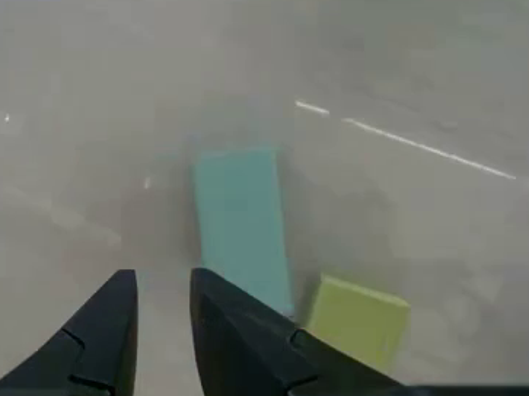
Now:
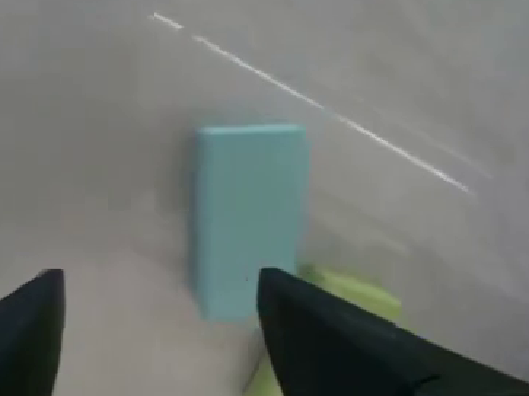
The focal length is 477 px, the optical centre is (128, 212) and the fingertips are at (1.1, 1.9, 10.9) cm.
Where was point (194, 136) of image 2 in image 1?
[191, 165]
